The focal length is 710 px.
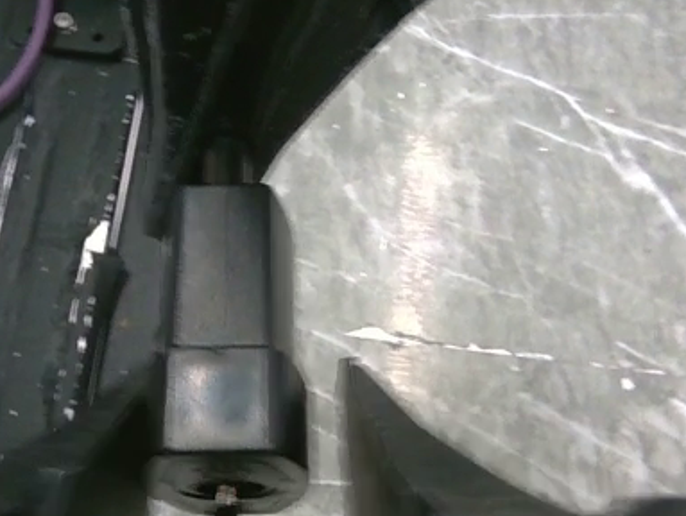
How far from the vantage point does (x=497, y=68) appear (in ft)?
1.464

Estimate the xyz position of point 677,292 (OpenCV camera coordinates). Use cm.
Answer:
(18.7, 2.0, 41.3)

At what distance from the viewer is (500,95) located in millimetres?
441

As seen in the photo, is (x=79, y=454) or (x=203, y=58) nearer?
(x=79, y=454)

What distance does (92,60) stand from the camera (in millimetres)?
422

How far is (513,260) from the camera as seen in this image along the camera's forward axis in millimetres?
410

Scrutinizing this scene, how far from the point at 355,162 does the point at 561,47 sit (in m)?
0.151

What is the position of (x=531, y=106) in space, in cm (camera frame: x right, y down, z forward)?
(11.2, -9.0, 44.0)

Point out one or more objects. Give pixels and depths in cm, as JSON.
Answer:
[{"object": "padlock", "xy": [226, 353], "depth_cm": 10.5}]

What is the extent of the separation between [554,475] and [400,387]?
3.61 inches

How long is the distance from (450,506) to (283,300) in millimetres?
48

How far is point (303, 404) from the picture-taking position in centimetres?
11.1

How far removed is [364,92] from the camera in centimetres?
43.4

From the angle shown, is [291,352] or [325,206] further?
[325,206]

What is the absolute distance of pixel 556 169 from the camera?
429 mm

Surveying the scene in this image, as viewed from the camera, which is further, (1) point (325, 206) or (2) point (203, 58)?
(1) point (325, 206)

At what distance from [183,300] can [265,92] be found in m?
0.044

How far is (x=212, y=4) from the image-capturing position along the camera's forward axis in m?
0.114
